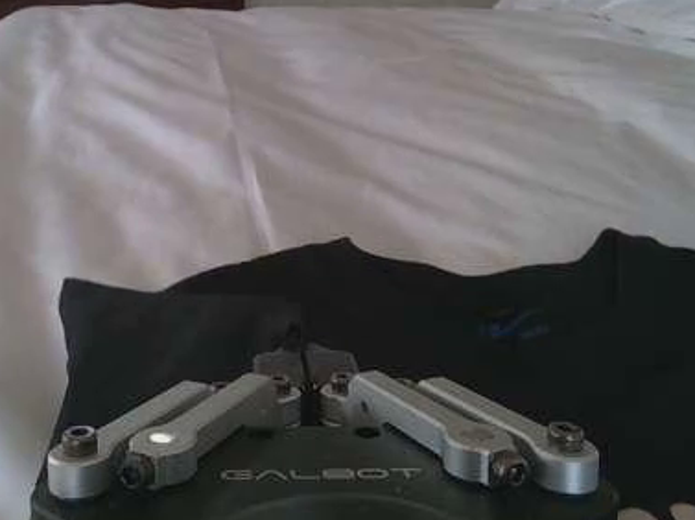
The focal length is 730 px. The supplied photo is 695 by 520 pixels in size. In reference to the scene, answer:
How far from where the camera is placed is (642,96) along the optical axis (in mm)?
769

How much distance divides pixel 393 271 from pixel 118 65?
600 millimetres

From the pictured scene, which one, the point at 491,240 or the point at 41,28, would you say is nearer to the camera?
the point at 491,240

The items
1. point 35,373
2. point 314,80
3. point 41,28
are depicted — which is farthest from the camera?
point 41,28

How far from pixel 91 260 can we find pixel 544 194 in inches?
12.96

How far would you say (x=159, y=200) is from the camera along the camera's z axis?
1.713 feet

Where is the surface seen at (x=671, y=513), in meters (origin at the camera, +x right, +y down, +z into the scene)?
(0.114, 0.090, 0.282)

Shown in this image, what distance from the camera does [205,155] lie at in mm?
596

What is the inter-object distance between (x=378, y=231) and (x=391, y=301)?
0.332 feet

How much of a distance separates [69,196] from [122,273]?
13.7 cm

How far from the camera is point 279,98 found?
76.1 centimetres

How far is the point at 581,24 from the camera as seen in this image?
1.212 meters

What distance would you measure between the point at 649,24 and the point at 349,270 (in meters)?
0.983

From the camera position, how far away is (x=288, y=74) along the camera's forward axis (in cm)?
86.4

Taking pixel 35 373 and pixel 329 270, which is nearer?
pixel 35 373

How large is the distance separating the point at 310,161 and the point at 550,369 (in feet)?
0.950

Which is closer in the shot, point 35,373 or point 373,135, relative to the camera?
point 35,373

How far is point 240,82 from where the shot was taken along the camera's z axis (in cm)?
80.9

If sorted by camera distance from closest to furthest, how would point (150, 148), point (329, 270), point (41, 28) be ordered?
point (329, 270)
point (150, 148)
point (41, 28)

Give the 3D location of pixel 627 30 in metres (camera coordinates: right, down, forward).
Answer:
(0.440, -0.364, 1.176)

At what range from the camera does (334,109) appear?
0.741m

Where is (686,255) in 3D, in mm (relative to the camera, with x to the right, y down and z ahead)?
(200, -4, 458)

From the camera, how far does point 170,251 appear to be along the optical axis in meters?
0.453
